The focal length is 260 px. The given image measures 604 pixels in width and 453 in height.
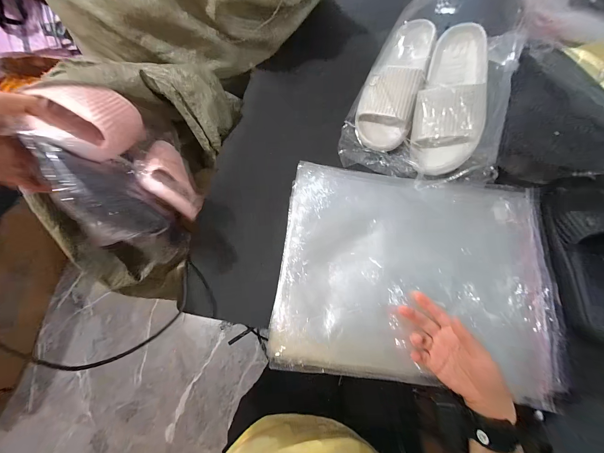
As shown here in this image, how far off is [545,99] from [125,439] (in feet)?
5.255

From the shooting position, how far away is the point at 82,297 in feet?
3.850

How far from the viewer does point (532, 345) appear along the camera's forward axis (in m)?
0.352

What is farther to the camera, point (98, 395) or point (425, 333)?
point (98, 395)

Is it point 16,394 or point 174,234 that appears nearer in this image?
point 174,234

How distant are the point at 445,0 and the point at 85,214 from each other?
1.870ft

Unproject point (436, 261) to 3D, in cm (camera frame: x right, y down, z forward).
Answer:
(20.8, 5.4, 39.9)

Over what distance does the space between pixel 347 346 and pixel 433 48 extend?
53.6 cm

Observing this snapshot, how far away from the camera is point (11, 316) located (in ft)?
3.352

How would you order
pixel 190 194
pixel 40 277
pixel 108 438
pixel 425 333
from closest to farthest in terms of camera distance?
pixel 425 333
pixel 190 194
pixel 108 438
pixel 40 277

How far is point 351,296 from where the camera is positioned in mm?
383

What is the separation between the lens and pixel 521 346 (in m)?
0.354

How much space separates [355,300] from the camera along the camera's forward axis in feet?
1.253

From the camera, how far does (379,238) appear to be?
0.410 meters

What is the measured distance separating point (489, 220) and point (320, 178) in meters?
0.272

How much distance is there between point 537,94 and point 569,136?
8.5 cm

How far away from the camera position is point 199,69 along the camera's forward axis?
454 mm

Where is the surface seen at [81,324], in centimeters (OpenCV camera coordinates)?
(-97.2, 43.3, 113.4)

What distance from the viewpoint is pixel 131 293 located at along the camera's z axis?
580 millimetres

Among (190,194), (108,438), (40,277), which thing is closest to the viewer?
(190,194)

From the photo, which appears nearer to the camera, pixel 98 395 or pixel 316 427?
pixel 316 427

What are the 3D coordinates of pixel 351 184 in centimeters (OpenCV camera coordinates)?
(8.1, -7.0, 42.5)

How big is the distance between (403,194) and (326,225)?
0.137 m
